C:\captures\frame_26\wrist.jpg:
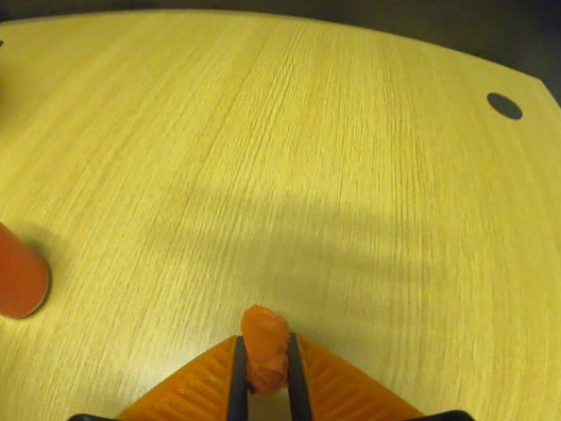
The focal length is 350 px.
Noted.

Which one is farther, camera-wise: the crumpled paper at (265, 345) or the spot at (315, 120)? the spot at (315, 120)
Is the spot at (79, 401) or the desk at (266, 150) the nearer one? the spot at (79, 401)
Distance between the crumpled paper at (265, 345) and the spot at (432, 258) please 14.3 cm
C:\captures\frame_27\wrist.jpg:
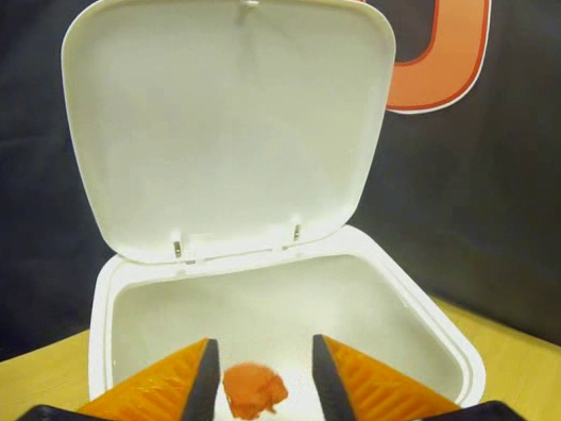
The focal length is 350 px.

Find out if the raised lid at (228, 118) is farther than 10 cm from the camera yes
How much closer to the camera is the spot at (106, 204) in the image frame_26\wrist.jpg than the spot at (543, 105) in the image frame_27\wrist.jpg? 5.0 cm
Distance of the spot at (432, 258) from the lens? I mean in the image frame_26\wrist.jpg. 22.0 cm
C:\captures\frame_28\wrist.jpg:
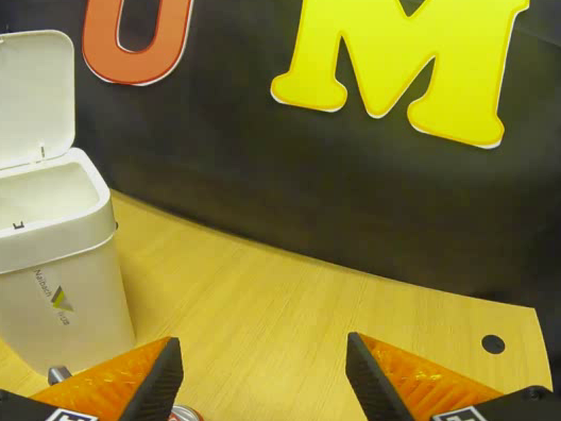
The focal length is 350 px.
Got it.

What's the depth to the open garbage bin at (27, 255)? 23.8 cm
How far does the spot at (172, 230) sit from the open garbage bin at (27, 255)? 44.8 cm
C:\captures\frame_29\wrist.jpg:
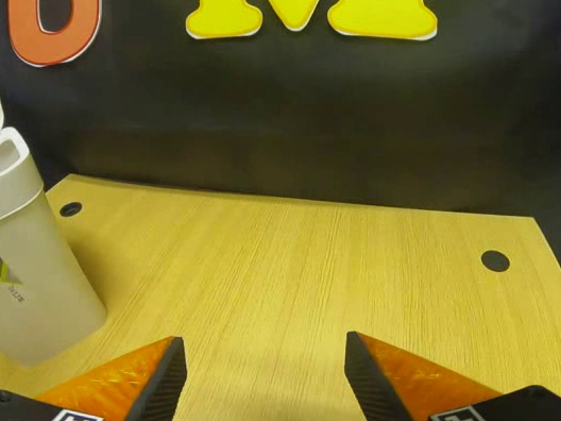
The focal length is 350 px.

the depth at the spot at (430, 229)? 55.1 cm
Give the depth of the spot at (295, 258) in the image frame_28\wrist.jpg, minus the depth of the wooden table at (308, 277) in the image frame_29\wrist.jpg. 18.7 cm
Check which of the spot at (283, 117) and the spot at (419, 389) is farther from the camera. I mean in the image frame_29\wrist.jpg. the spot at (283, 117)
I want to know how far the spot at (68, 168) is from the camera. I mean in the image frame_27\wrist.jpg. 59.8 cm
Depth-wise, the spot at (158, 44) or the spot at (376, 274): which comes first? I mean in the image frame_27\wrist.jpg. the spot at (158, 44)
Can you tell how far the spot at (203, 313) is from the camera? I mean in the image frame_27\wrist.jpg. 26.8 cm
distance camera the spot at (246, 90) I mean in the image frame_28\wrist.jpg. 50.6 cm
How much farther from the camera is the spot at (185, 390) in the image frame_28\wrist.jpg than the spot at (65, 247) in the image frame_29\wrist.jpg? 5.7 cm
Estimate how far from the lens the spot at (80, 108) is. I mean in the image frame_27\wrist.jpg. 14.4 cm
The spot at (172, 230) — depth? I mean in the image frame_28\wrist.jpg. 68.6 cm
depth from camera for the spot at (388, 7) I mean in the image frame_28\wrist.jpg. 37.4 cm
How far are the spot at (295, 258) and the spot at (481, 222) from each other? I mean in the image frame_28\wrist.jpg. 35.3 cm
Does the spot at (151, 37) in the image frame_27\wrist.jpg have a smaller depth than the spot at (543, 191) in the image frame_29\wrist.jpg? yes
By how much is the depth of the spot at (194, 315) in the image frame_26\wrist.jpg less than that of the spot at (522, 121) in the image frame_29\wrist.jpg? 22.7 cm
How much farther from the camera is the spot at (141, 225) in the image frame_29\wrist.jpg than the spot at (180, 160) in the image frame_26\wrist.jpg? 32.2 cm
